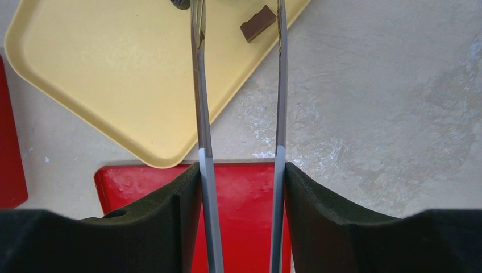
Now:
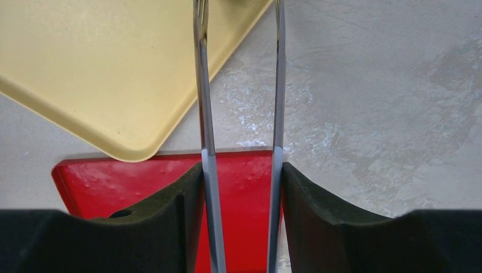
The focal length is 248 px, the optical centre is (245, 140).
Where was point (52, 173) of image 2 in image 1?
[94, 177]
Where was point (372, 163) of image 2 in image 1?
[378, 177]
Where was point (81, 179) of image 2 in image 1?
[117, 183]
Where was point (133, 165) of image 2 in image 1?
[161, 171]
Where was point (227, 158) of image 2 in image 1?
[242, 168]
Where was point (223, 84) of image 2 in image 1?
[241, 102]
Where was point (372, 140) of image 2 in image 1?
[375, 155]
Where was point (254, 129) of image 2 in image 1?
[267, 142]
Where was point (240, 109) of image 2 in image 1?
[255, 124]
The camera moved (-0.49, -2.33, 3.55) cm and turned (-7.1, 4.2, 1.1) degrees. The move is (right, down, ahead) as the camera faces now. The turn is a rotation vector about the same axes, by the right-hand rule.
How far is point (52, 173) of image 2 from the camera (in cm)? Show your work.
In image 1: (94, 177)
Lens distortion: small
Corrected for the turn = (94, 177) rotated by (7.1, -4.2, -1.1) degrees = (70, 150)
Disparity in y = 150 − 173 = -23 px
Pixels from centre = 150 − 140 = 10 px
Depth = (focal length × move down − pixels from centre × move ahead) / disparity = (248 × (-2.33) − 10 × 3.55) / (-23) = (-577.84 − 35.5) / (-23) = -613.34 / (-23) = 26.7 cm
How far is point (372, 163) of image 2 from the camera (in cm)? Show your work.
In image 1: (378, 177)
Lens distortion: small
Corrected for the turn = (378, 177) rotated by (7.1, -4.2, -1.1) degrees = (355, 143)
Disparity in y = 143 − 163 = -20 px
Pixels from centre = 143 − 140 = 3 px
Depth = (focal length × move down − pixels from centre × move ahead) / disparity = (248 × (-2.33) − 3 × 3.55) / (-20) = (-577.84 − 10.65) / (-20) = -588.49 / (-20) = 29.4 cm
